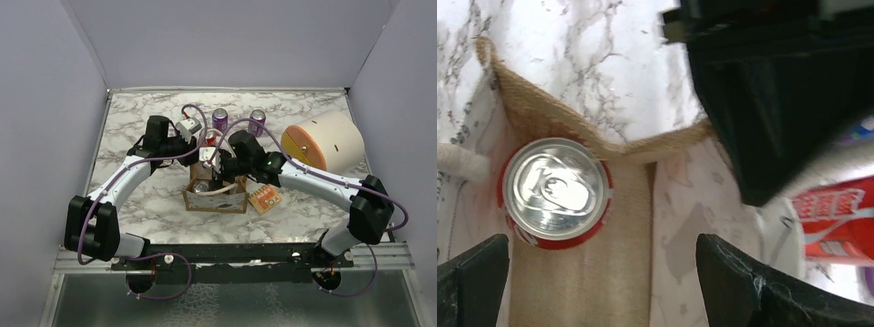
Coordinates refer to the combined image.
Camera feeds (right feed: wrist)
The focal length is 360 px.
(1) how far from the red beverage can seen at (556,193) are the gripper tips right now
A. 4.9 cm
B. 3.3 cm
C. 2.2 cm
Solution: A.
